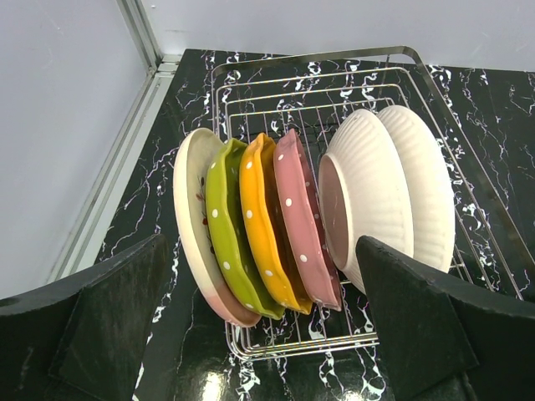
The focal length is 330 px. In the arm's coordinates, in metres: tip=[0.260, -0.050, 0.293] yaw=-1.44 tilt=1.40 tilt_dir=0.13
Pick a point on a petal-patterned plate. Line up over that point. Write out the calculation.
Petal-patterned plate: at (261, 206)
Spot straight below the gripper: (273, 338)
Gap right in the image: about -0.006 m
Gap up in the image: about 0.073 m
Image right, in the arm's axes = (cos(yaw), sin(yaw)) = (cos(-1.44), sin(-1.44)) = (0.130, -0.991)
Image up, in the arm's axes = (-sin(yaw), cos(yaw)) = (0.991, 0.130)
Move = gap right * image right + gap up * image up = -0.006 * (0.130, -0.991) + 0.073 * (0.991, 0.130) = (0.072, 0.015) m
Goal = tip + move = (0.260, -0.050) + (0.072, 0.015) = (0.332, -0.035) m
Length of the move = sqrt(0.072^2 + 0.015^2) = 0.074 m
Lined up before the move (within 0.02 m)? 0.074 >= 0.02, so no
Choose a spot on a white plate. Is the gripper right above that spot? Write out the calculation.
White plate: at (419, 150)
Spot straight below the gripper: (273, 338)
Gap right in the image: about 0.123 m
Gap up in the image: about 0.113 m
Image right, in the arm's axes = (cos(yaw), sin(yaw)) = (cos(-1.44), sin(-1.44)) = (0.130, -0.991)
Image up, in the arm's axes = (-sin(yaw), cos(yaw)) = (0.991, 0.130)
Move = gap right * image right + gap up * image up = 0.123 * (0.130, -0.991) + 0.113 * (0.991, 0.130) = (0.128, -0.107) m
Goal = tip + move = (0.260, -0.050) + (0.128, -0.107) = (0.388, -0.157) m
Length of the move = sqrt(0.128^2 + (-0.107)^2) = 0.167 m
Lined up (within 0.02 m)? 0.167 >= 0.02, so no
